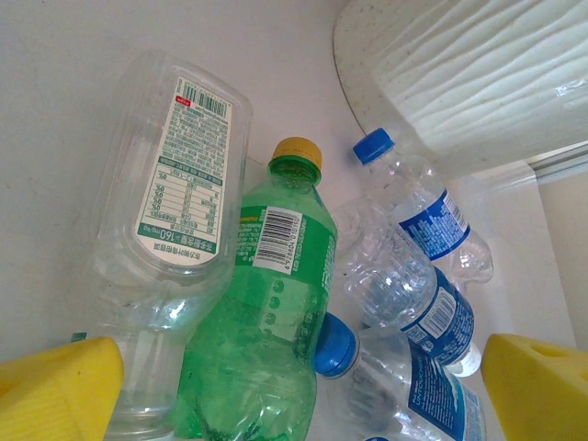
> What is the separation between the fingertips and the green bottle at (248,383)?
5.6 cm
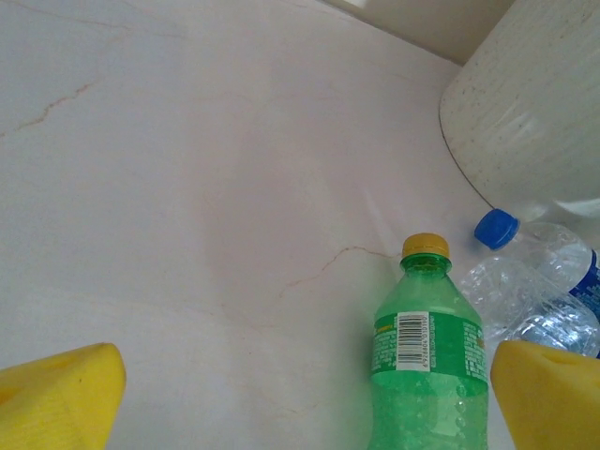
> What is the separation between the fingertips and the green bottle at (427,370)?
10.8 cm
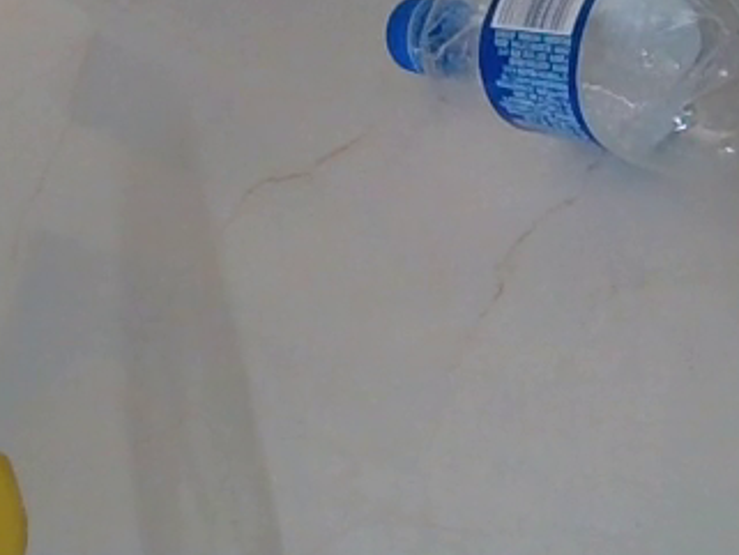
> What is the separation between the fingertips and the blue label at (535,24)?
18.7 cm
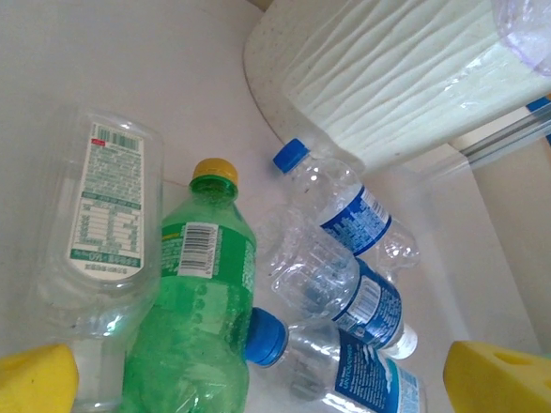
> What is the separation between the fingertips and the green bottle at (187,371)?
8.2 cm
